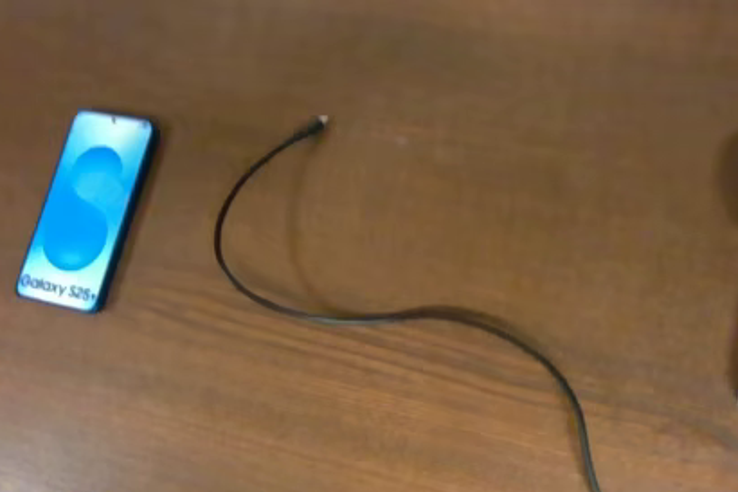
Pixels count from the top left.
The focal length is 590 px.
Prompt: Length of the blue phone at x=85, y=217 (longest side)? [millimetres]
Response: 157 mm

